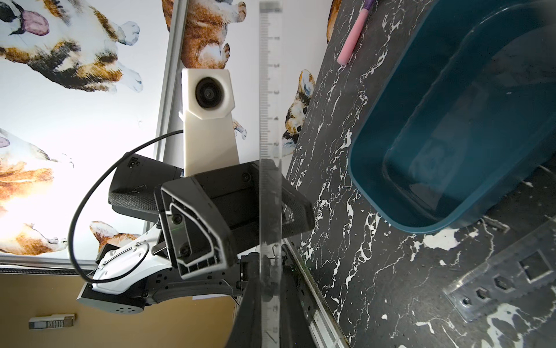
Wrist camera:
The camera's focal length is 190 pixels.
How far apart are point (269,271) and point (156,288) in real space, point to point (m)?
0.405
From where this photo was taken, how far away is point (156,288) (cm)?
37.9
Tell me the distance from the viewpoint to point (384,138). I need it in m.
0.308
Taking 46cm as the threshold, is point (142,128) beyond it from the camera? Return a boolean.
True
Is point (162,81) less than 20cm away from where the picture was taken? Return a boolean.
False
